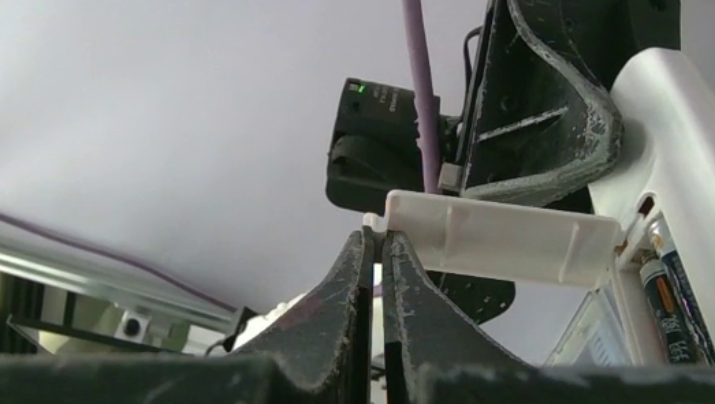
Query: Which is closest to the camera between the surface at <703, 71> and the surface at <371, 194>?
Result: The surface at <371, 194>, I think.
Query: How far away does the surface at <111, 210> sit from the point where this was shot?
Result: About 79.9 cm.
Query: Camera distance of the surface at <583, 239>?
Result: 14.2 cm or so.
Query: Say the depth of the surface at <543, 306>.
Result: Maybe 81.5 cm.
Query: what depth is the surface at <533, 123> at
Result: Roughly 18.7 cm from the viewpoint.
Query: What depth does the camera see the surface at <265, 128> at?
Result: The depth is 71.8 cm.
